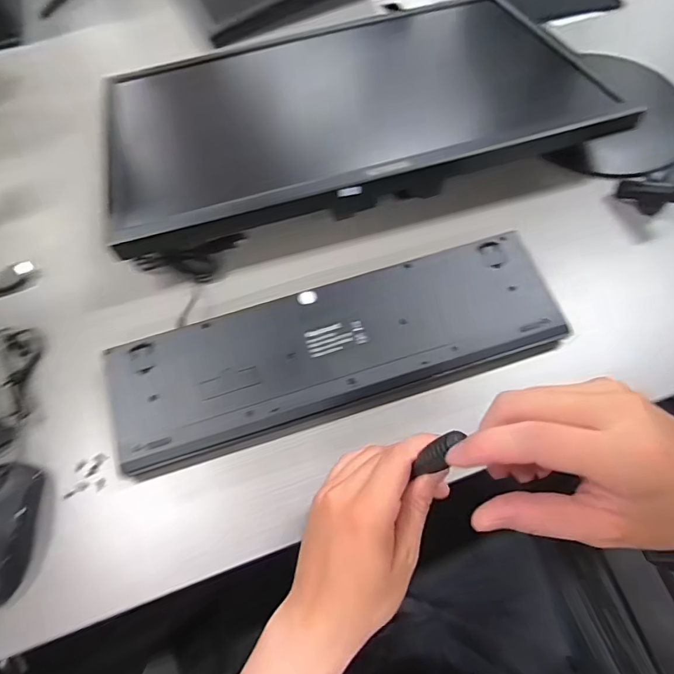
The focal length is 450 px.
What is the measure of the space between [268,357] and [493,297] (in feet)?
0.742

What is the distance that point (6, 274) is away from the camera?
19.11 inches

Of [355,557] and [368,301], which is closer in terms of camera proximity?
[355,557]

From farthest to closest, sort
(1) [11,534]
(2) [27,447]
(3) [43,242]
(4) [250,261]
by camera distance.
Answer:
(3) [43,242] → (4) [250,261] → (2) [27,447] → (1) [11,534]

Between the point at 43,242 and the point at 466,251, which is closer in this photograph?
the point at 466,251

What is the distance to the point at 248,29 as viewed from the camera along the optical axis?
69.8 centimetres

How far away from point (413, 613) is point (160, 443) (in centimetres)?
34.7

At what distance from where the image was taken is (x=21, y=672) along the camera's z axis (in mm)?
932

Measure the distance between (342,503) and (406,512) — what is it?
42 mm

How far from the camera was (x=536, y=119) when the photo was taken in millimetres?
1196

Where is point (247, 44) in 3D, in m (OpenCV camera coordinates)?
(-0.139, -0.445, 0.708)

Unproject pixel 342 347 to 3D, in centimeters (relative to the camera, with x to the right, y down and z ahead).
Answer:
(0.4, 1.1, 42.3)

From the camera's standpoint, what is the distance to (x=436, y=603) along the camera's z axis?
517 millimetres

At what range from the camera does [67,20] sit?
0.749m

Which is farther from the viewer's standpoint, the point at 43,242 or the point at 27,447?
the point at 43,242

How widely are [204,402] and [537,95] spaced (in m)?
1.154

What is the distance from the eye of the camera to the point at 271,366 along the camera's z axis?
1.371ft

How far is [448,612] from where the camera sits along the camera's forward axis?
51.1 centimetres

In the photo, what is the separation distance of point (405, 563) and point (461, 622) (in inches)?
12.33

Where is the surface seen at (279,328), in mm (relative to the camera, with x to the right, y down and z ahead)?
(-55, -7, 428)

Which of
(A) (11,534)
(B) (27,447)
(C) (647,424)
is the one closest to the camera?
(C) (647,424)

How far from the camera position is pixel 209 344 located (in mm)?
423

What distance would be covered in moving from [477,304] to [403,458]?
8.51 inches
